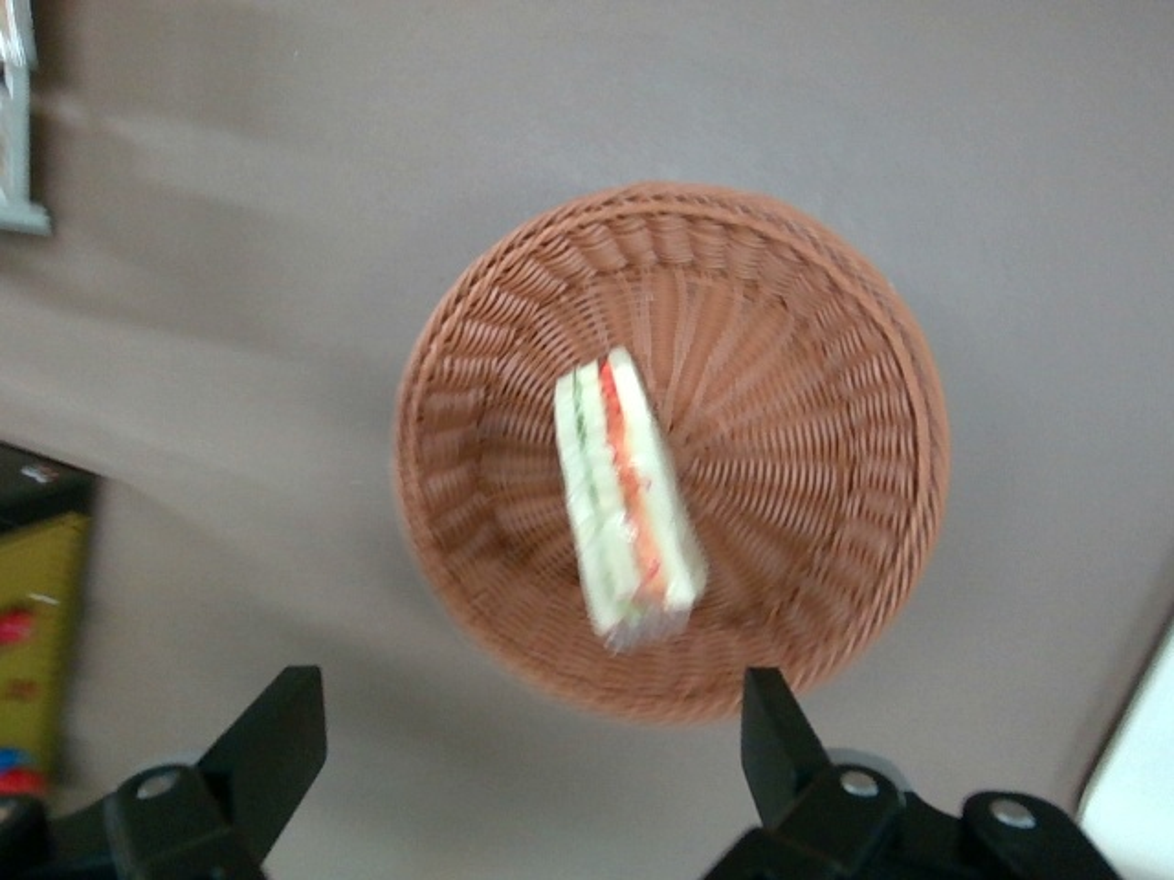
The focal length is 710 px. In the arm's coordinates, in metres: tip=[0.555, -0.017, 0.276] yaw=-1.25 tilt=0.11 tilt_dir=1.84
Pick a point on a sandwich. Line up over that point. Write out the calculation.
Sandwich: at (628, 503)
Going straight down, the gripper lands at: (606, 499)
Gap right in the picture: about 0.010 m
Gap up in the picture: about -0.001 m
Picture right, in the arm's axes = (cos(yaw), sin(yaw)) = (cos(-1.25), sin(-1.25)) = (0.315, -0.949)
Picture up, in the arm's axes = (-sin(yaw), cos(yaw)) = (0.949, 0.315)
Move = gap right * picture right + gap up * picture up = 0.010 * (0.315, -0.949) + (-0.001) * (0.949, 0.315) = (0.002, -0.010) m
Goal = tip + move = (0.555, -0.017) + (0.002, -0.010) = (0.557, -0.027) m
Distance to move = sqrt(0.002^2 + (-0.010)^2) = 0.010 m
Lined up already (within 0.02 m)? 0.010 < 0.02, so yes
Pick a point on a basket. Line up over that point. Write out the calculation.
Basket: at (809, 369)
Going straight down, the gripper lands at: (606, 499)
Gap right in the picture: about 0.108 m
Gap up in the picture: about 0.057 m
Picture right, in the arm's axes = (cos(yaw), sin(yaw)) = (cos(-1.25), sin(-1.25)) = (0.315, -0.949)
Picture up, in the arm's axes = (-sin(yaw), cos(yaw)) = (0.949, 0.315)
Move = gap right * picture right + gap up * picture up = 0.108 * (0.315, -0.949) + 0.057 * (0.949, 0.315) = (0.088, -0.085) m
Goal = tip + move = (0.555, -0.017) + (0.088, -0.085) = (0.643, -0.102) m
Distance to move = sqrt(0.088^2 + (-0.085)^2) = 0.122 m
Lined up already (within 0.02 m)? 0.122 >= 0.02, so no
